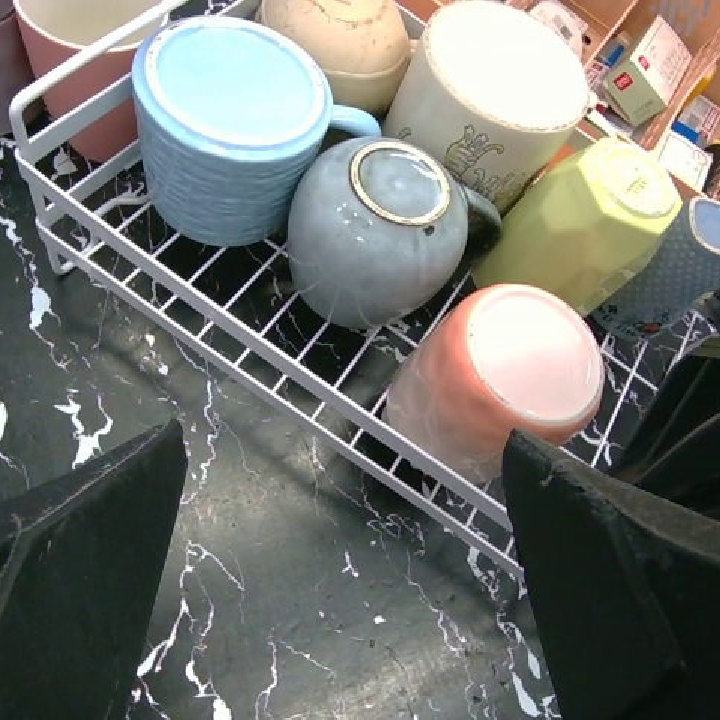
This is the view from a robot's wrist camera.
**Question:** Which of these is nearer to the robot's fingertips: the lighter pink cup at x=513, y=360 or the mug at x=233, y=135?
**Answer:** lighter pink cup

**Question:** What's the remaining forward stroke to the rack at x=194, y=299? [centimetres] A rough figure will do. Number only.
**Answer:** 12

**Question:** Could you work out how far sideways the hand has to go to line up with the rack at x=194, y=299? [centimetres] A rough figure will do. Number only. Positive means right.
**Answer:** -7

